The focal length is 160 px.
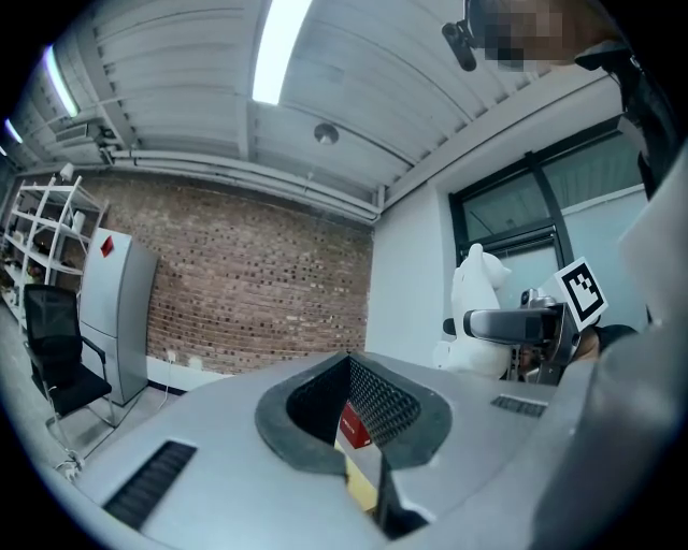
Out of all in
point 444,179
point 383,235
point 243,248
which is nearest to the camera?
point 444,179

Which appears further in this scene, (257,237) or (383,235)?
(383,235)

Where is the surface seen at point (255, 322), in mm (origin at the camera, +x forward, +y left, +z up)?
(1559, 966, -520)

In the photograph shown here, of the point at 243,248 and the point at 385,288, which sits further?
the point at 385,288

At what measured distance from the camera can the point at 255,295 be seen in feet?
5.248

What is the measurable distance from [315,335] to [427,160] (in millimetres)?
2320

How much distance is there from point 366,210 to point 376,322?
1.431m

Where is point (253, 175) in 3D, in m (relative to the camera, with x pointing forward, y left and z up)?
(1.445, 0.996, 1.058)

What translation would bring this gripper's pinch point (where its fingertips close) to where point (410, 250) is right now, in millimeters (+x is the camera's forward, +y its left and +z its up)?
(1554, -676, 303)

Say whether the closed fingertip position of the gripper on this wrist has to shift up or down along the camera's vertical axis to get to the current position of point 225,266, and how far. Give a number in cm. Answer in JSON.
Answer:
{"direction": "up", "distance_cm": 12.9}

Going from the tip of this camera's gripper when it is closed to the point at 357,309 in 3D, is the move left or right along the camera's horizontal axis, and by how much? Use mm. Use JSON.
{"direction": "right", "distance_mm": 140}

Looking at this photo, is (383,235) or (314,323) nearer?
(314,323)

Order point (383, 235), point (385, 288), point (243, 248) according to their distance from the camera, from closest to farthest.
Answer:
1. point (243, 248)
2. point (385, 288)
3. point (383, 235)

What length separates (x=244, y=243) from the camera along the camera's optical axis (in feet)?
5.287

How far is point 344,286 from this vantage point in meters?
2.069

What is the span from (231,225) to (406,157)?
6.808 ft

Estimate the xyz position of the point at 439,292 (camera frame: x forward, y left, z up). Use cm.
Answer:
(125.6, -78.2, -15.8)

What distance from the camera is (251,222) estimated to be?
1.664 meters

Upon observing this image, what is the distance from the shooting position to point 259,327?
1.571 m

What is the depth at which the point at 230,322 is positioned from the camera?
144.6 cm

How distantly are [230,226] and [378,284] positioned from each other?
6.261ft

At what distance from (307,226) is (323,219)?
0.233 meters

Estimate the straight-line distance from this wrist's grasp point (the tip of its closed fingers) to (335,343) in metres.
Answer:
1.977

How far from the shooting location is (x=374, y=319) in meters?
1.999

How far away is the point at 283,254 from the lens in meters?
1.790

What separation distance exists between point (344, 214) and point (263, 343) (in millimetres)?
1872

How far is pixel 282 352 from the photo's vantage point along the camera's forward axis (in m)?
1.628
